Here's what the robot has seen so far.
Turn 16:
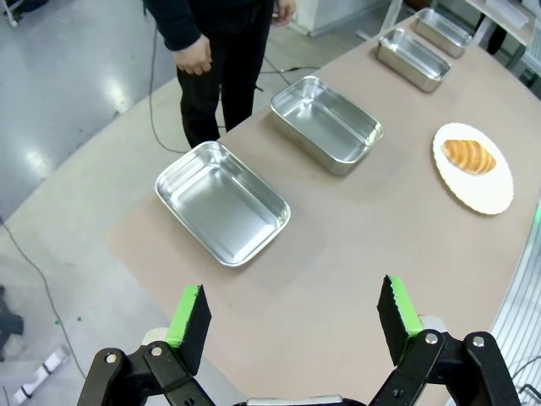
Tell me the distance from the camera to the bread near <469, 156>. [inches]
20.5
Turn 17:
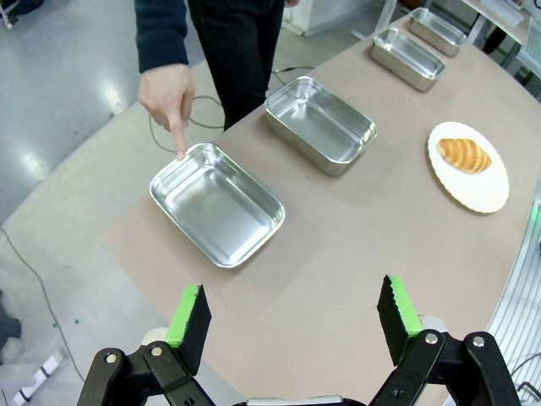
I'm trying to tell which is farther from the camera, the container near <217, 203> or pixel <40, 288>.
pixel <40, 288>
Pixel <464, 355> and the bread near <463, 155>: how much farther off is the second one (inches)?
17.5
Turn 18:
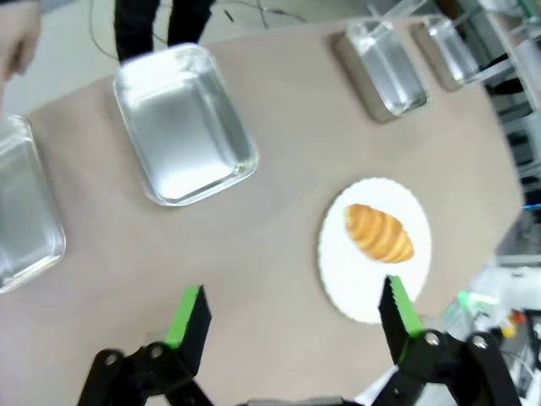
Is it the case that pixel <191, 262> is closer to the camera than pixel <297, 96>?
yes
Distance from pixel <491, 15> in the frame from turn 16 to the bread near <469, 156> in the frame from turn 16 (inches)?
50.8
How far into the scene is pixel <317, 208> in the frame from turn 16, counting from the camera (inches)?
19.4
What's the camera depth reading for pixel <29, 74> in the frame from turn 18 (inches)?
40.6
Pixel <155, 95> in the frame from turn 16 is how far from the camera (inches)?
68.0
